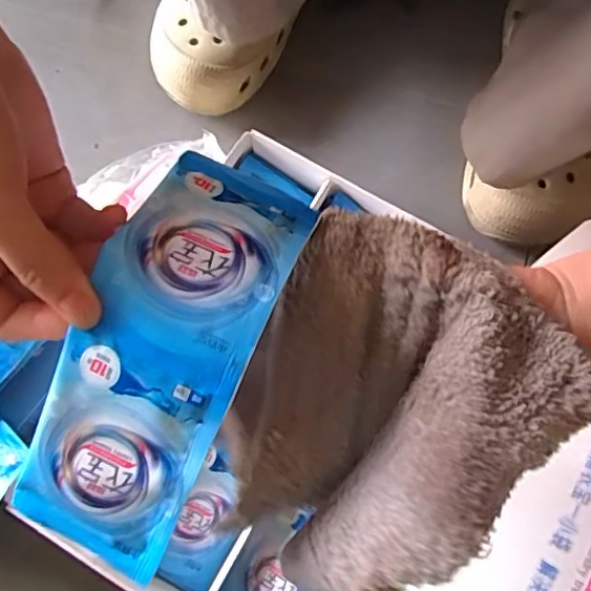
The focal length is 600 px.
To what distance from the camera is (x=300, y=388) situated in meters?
0.242

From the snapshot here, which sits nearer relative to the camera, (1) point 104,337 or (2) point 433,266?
(1) point 104,337

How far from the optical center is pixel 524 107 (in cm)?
30.2

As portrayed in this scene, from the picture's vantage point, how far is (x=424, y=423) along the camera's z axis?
22.6 centimetres

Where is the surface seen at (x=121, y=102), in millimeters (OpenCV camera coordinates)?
(-143, -158, 476)

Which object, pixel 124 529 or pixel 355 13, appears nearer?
pixel 124 529

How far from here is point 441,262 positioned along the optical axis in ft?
0.786

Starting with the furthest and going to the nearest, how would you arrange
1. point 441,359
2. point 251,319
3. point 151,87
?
point 151,87 > point 441,359 > point 251,319

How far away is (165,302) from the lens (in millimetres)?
211

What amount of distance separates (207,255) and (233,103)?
0.280m

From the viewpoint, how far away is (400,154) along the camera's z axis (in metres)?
0.482

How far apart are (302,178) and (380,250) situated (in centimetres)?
19.4

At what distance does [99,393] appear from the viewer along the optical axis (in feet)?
0.721

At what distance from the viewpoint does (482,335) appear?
0.736 feet

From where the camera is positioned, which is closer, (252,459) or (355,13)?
(252,459)

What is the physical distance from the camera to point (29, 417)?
1.328ft

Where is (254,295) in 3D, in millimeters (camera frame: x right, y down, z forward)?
(-15, 0, 216)

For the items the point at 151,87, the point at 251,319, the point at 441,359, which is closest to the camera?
the point at 251,319

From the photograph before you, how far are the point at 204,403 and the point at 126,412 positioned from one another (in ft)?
0.099

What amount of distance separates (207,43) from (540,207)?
0.269 meters

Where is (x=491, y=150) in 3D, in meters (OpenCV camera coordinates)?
(0.115, -0.085, 0.348)

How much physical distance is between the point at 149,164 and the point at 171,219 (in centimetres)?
23.8
